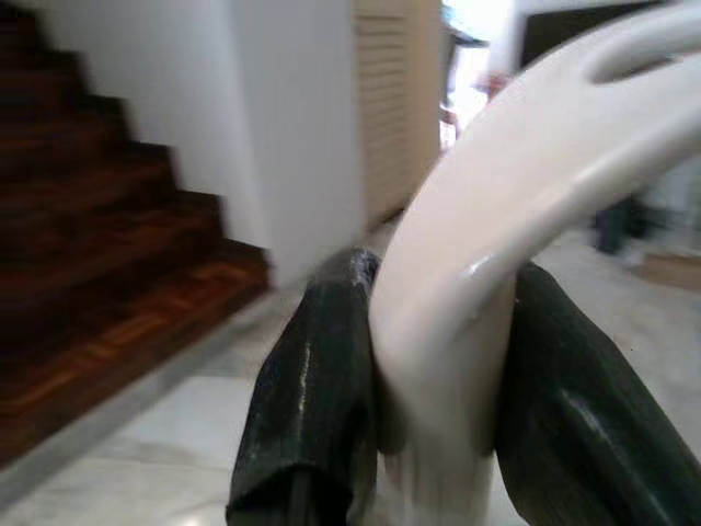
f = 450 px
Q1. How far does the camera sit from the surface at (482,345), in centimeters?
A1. around 5.8 cm

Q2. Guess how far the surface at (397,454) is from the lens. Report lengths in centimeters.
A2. around 7.1 cm

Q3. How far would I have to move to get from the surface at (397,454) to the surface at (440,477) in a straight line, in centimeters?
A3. around 0.9 cm

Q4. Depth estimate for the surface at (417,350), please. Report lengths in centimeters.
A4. around 5.8 cm

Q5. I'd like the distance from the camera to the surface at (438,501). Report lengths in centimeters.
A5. around 7.7 cm

